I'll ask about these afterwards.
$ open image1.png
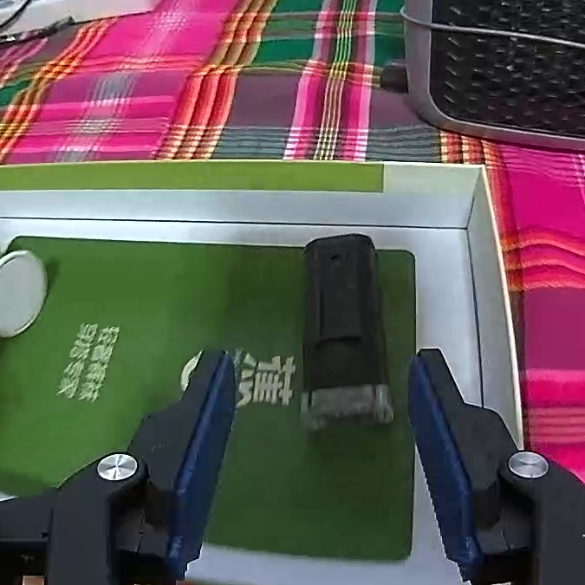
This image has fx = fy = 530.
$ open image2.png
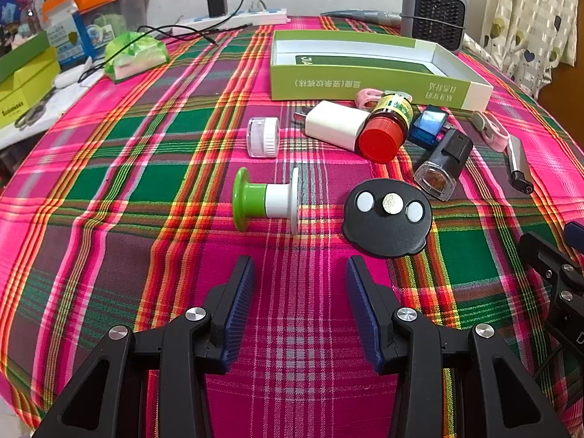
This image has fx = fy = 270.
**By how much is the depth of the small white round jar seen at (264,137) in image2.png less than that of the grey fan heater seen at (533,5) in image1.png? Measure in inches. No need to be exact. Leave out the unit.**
1

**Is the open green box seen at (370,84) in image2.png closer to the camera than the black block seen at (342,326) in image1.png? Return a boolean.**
False

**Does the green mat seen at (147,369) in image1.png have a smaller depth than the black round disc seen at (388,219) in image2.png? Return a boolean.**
False

